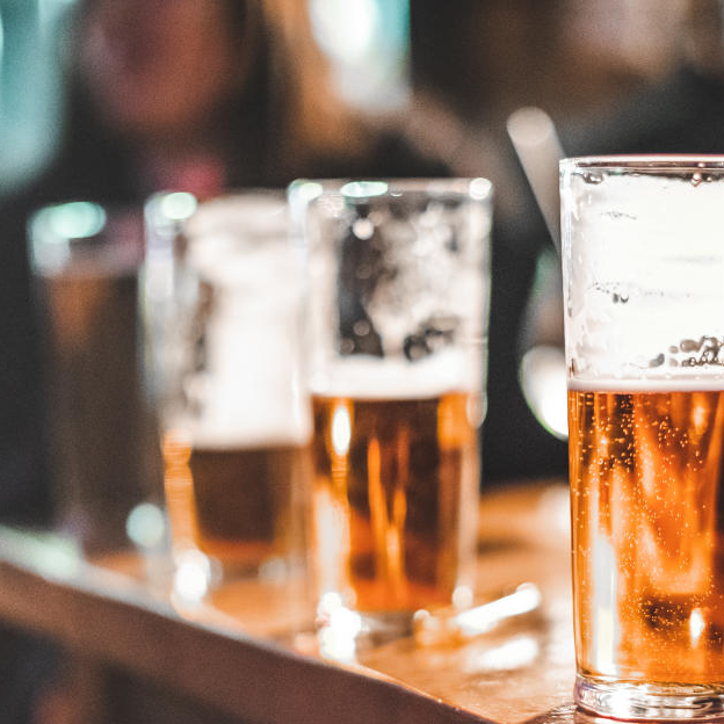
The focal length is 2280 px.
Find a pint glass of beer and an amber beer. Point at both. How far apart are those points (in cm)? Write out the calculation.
Pint glass of beer: pixel (673, 425), depth ≈ 67.4 cm
Amber beer: pixel (672, 533), depth ≈ 67.8 cm
Difference across the image ≈ 3.2 cm
Depth difference = 67.8 - 67.4 = 0.4 cm
Distance = sqrt(difference across the image^2 + depth difference^2) = sqrt(3.2^2 + 0.4^2) = 3.2 cm
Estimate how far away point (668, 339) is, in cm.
67.2
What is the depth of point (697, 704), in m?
0.67
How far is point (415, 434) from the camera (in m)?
0.83
